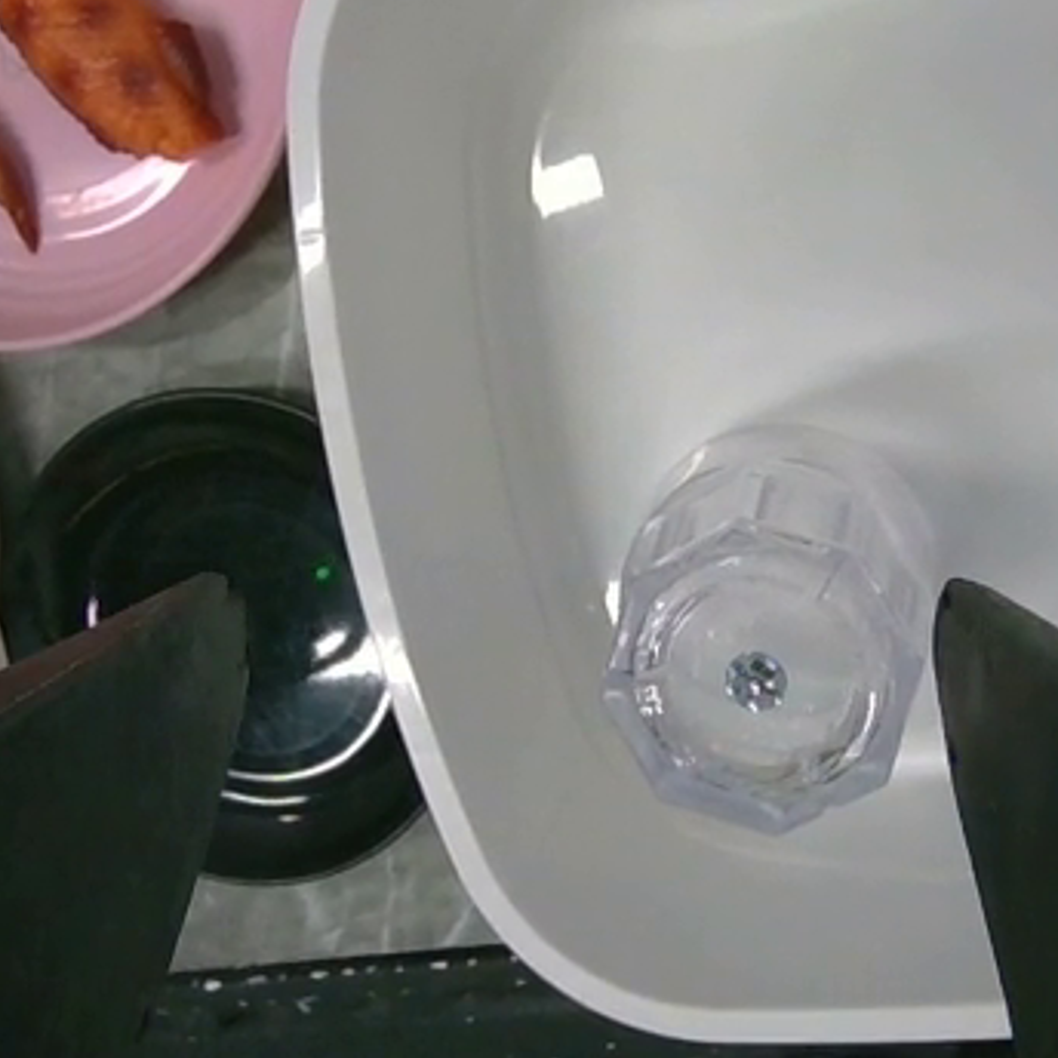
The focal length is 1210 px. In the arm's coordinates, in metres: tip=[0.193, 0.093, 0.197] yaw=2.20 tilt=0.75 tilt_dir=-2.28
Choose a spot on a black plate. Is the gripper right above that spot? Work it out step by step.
Black plate: pixel (186, 484)
Where the gripper would land: (763, 421)
Error right in the image: about -0.168 m
Error up in the image: about -0.021 m
Image right, in the arm's axes = (cos(yaw), sin(yaw)) = (cos(2.20), sin(2.20)) = (-0.589, 0.808)
Image up, in the arm's axes = (-sin(yaw), cos(yaw)) = (-0.808, -0.589)
Move = error right * image right + error up * image up = -0.168 * (-0.589, 0.808) + (-0.021) * (-0.808, -0.589) = (0.116, -0.123) m
Target = tip + move = (0.193, 0.093) + (0.116, -0.123) = (0.309, -0.030) m
Distance to move = sqrt(0.116^2 + (-0.123)^2) = 0.169 m
Lined up (within 0.02 m)? 0.169 >= 0.02, so no
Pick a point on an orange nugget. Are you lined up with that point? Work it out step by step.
Orange nugget: pixel (124, 63)
Where the gripper would land: (763, 421)
Error right in the image: about -0.172 m
Error up in the image: about 0.097 m
Image right, in the arm's axes = (cos(yaw), sin(yaw)) = (cos(2.20), sin(2.20)) = (-0.589, 0.808)
Image up, in the arm's axes = (-sin(yaw), cos(yaw)) = (-0.808, -0.589)
Move = error right * image right + error up * image up = -0.172 * (-0.589, 0.808) + 0.097 * (-0.808, -0.589) = (0.023, -0.196) m
Target = tip + move = (0.193, 0.093) + (0.023, -0.196) = (0.216, -0.103) m
Distance to move = sqrt(0.023^2 + (-0.196)^2) = 0.197 m
Lined up (within 0.02 m)? 0.197 >= 0.02, so no
